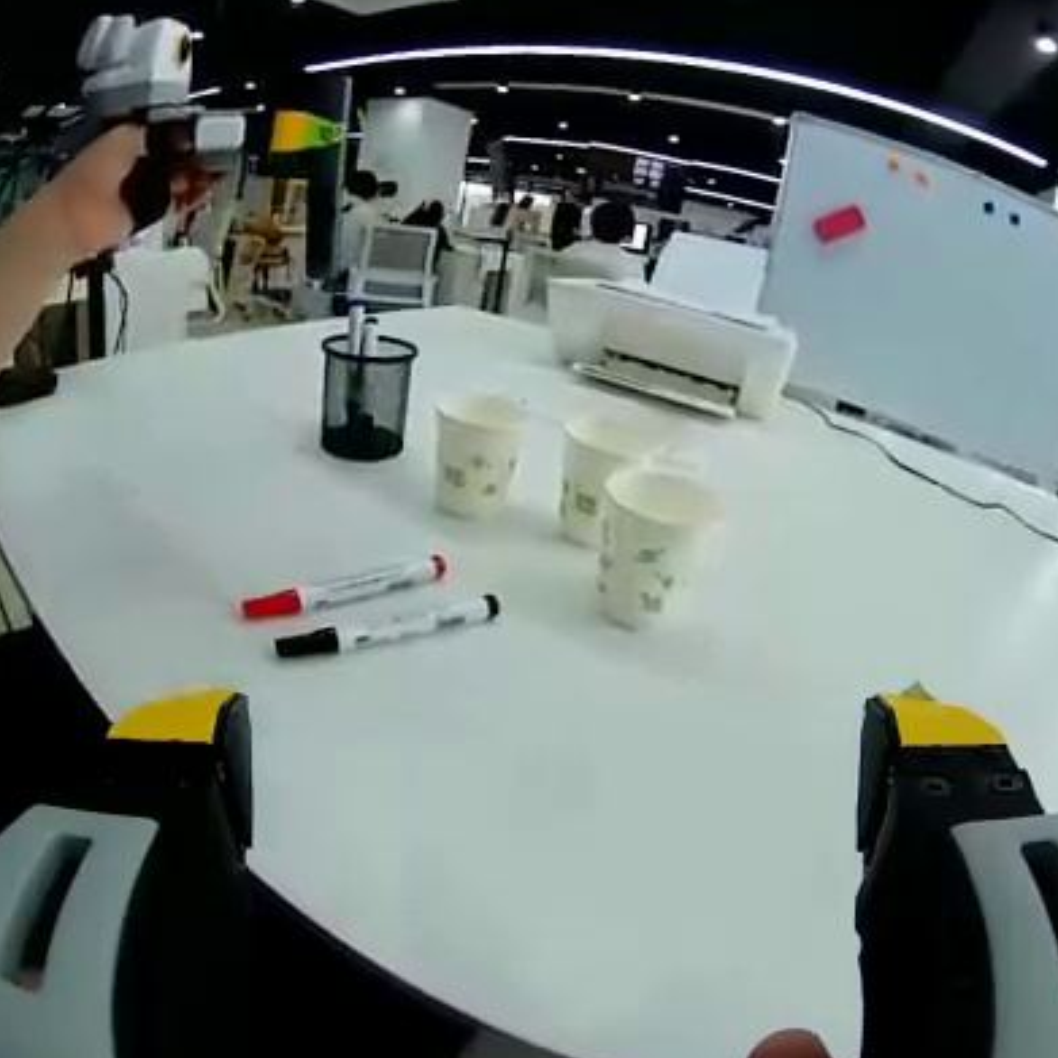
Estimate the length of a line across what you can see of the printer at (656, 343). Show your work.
True size ≈ 41.5 cm
Edges: (551, 317), (787, 376)
Apparent size = √((787 - 551)² + (376 - 317)²) = 243 px
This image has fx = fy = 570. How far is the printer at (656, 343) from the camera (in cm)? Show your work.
Distance from the camera = focal length · true size / apparent size = 570 · 41.5 / 243 = 97.3 cm
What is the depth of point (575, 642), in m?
0.323
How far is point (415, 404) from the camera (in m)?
0.667
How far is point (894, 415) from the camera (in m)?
1.094
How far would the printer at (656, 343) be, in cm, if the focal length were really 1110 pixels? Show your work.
Distance from the camera = focal length · true size / apparent size = 1110 · 41.5 / 243 = 189.6 cm
